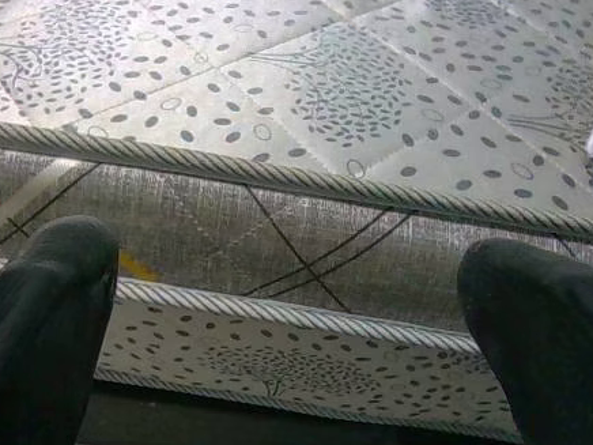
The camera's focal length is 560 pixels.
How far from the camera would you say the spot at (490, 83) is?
32.9 cm.

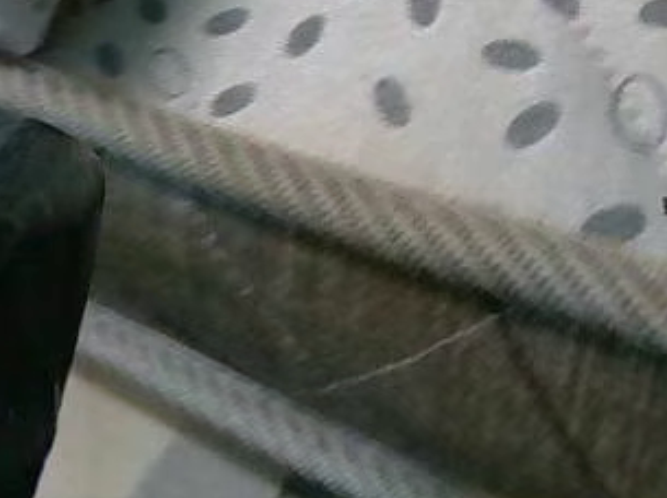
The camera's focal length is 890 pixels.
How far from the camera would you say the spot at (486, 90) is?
13.7 cm.

